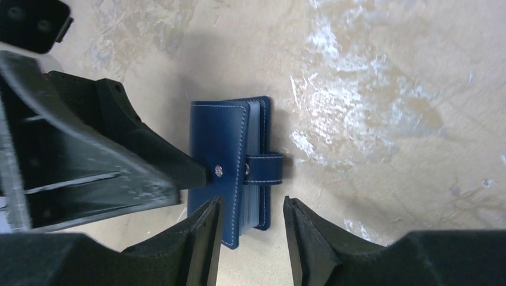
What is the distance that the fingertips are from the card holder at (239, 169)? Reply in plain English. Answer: It measures 34 millimeters.
